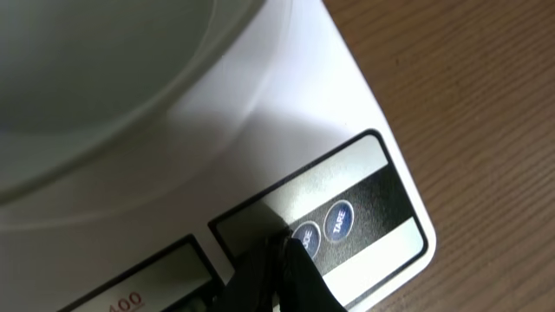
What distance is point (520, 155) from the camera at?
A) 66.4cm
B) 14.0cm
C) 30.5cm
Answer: B)
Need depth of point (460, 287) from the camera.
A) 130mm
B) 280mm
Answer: A)
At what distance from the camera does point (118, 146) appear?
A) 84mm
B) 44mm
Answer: A)
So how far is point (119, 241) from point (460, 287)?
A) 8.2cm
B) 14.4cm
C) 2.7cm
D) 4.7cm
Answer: B)
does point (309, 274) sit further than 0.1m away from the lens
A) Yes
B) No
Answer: B)
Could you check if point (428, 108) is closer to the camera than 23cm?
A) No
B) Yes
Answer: B)
